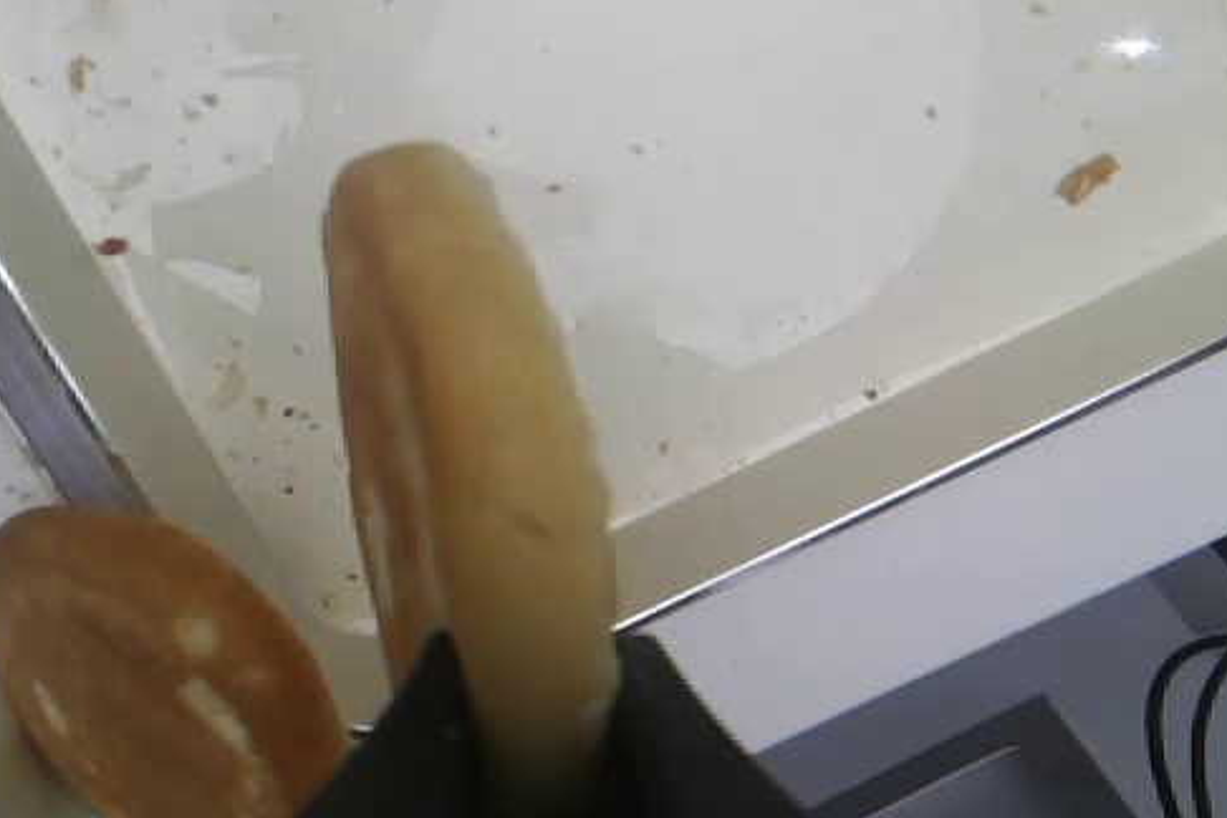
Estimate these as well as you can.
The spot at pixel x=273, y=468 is 0 millimetres above the table.
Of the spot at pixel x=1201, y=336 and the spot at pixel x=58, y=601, the spot at pixel x=58, y=601 is higher.
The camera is 242 millimetres above the table.
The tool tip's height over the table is 138 millimetres.
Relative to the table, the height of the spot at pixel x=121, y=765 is 41 millimetres.
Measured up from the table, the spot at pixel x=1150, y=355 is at 22 millimetres.
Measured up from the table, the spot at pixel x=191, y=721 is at 59 millimetres.
